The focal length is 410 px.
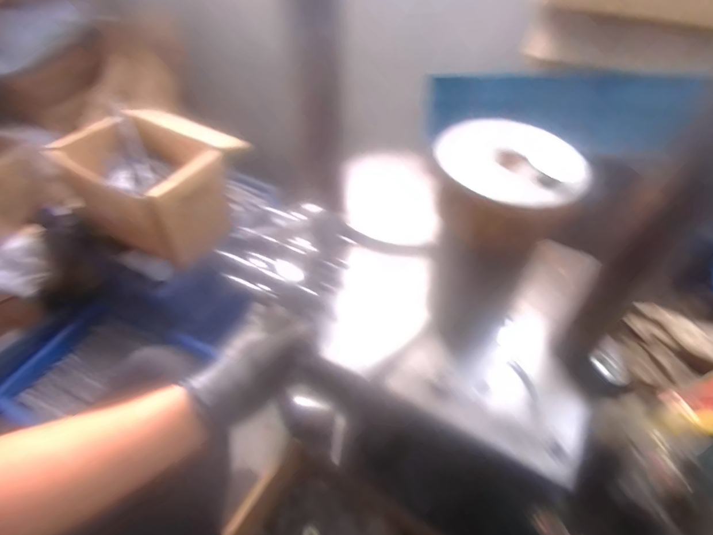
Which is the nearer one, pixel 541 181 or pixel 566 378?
pixel 541 181

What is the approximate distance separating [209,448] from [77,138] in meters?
0.692

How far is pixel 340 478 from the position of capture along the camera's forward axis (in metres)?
0.780

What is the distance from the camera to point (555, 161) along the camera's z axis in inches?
16.58

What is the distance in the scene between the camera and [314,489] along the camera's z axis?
77.8 centimetres

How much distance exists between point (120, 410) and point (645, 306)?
28.94 inches

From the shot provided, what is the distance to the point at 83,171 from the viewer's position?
733mm

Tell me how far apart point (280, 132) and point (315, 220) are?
436 mm

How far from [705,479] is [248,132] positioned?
3.077 ft

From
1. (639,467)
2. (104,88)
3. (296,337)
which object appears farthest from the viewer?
(104,88)

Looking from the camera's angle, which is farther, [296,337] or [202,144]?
[202,144]

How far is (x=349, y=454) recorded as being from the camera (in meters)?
0.791

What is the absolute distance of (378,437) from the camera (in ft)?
2.585

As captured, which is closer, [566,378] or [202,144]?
[566,378]

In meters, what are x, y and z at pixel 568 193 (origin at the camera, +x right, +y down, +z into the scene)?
(0.206, -0.072, 0.398)

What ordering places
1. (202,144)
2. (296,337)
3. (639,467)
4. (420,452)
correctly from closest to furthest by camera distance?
(296,337) < (639,467) < (420,452) < (202,144)

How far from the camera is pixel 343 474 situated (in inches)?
30.83

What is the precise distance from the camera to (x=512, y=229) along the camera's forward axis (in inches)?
22.18

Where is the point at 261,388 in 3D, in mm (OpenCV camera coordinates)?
(-103, 131, 446)

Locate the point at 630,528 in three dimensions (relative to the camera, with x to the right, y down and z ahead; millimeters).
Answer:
(367, 350, 549)

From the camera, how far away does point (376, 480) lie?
2.520 ft

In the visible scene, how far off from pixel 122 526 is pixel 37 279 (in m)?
0.538

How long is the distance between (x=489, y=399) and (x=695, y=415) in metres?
0.223
